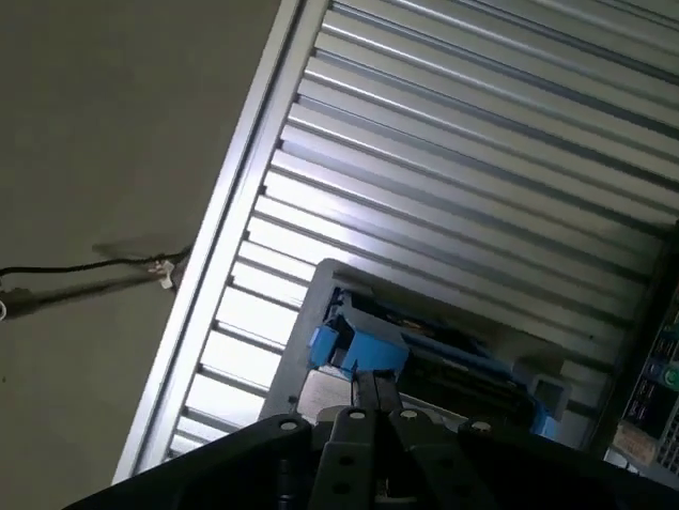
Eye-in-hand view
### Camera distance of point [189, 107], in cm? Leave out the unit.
120.5

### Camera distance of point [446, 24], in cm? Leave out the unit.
35.1

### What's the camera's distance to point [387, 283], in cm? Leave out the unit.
35.1

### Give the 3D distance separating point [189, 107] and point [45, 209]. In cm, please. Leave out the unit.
51.7

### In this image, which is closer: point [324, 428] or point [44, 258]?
point [324, 428]

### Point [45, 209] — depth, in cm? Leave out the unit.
122.2

